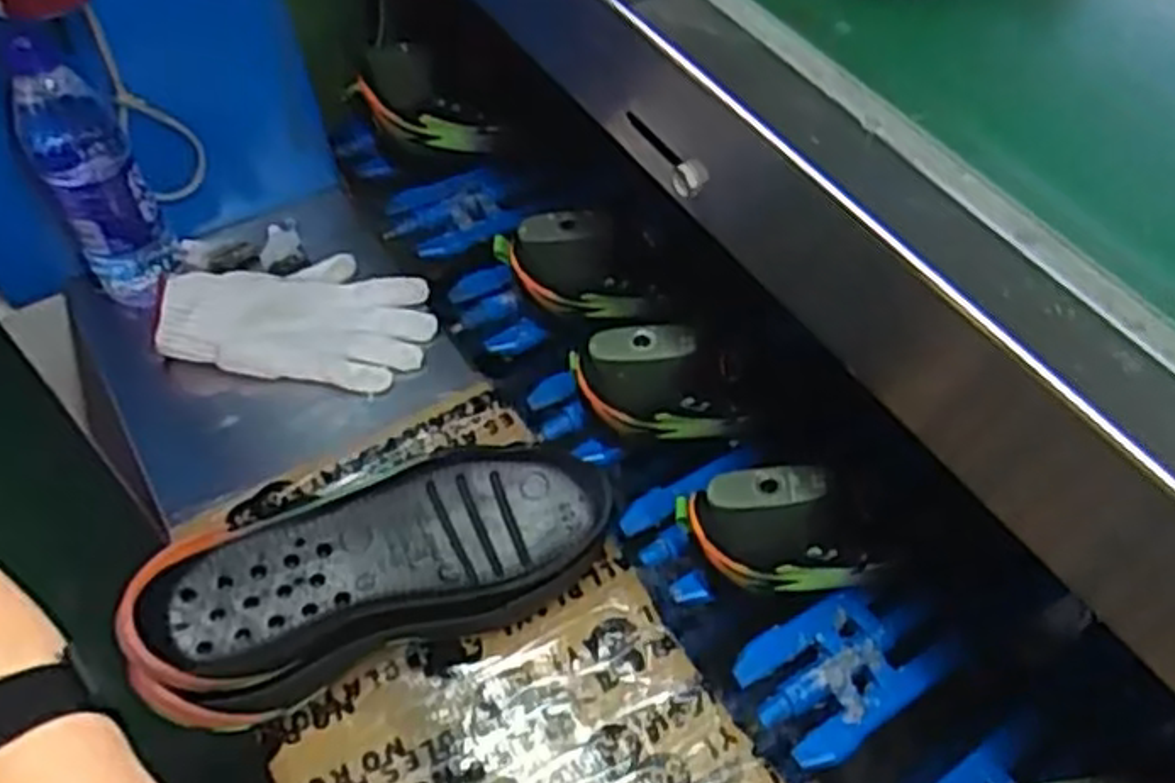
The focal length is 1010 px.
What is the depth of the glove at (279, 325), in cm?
80.2
